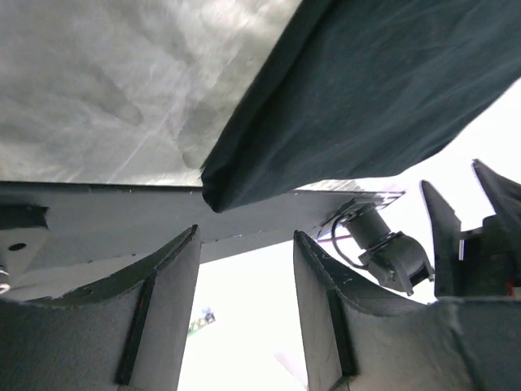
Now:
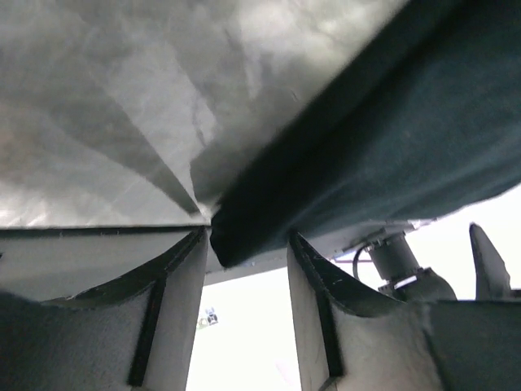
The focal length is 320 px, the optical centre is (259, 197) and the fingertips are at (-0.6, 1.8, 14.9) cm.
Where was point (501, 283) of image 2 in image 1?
[452, 227]
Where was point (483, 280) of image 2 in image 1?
[435, 226]
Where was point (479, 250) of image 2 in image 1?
[429, 202]
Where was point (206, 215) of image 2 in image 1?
[196, 176]
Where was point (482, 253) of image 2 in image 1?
[432, 204]
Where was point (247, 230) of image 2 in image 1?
[230, 180]
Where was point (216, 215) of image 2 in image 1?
[204, 174]
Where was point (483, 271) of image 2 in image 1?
[434, 219]
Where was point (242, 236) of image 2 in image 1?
[227, 187]
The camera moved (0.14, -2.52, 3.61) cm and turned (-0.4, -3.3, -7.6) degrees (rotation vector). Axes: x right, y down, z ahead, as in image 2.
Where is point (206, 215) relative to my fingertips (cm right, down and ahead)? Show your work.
Match in image 1: (196, 176)
Lens distortion: small
Corrected for the turn = (196, 176) rotated by (0.4, 3.3, 7.6) degrees = (218, 167)
Parallax in y = 167 - 215 = -48 px
Pixels from centre = 167 - 197 = -30 px
Depth = (focal length · move down - pixels from centre · move ahead) / parallax = (320 · (-2.52) - (-30) · 3.61) / (-48) = (-806.4 - (-108.3)) / (-48) = -698.1 / (-48) = 14.5 cm
Right of the camera = (x - centre x) · depth / focal length = (206 - 259) · 14.5 / 320 = -2.4 cm
Down from the camera = (y - centre y) · depth / focal length = (215 - 197) · 14.5 / 320 = 0.8 cm
Offset = (right, down, depth) - fingertips = (-2.4, 0.8, 14.5) - (-0.6, 1.8, 14.9) = (-1.8, -1.0, -0.4) cm
If I closed now, would that point be between the fingertips? yes
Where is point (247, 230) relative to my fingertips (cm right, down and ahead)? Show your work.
Match in image 1: (230, 180)
Lens distortion: small
Corrected for the turn = (230, 180) rotated by (0.4, 3.3, 7.6) degrees = (251, 175)
Parallax in y = 175 - 230 = -55 px
Pixels from centre = 175 - 197 = -22 px
Depth = (focal length · move down - pixels from centre · move ahead) / parallax = (320 · (-2.52) - (-22) · 3.61) / (-55) = (-806.4 - (-79.42)) / (-55) = -726.98 / (-55) = 13.2 cm
Right of the camera = (x - centre x) · depth / focal length = (247 - 259) · 13.2 / 320 = -0.5 cm
Down from the camera = (y - centre y) · depth / focal length = (230 - 197) · 13.2 / 320 = 1.4 cm
Offset = (right, down, depth) - fingertips = (-0.5, 1.4, 13.2) - (-0.6, 1.8, 14.9) = (0.1, -0.4, -1.7) cm
If I closed now, would that point be between the fingertips? maybe
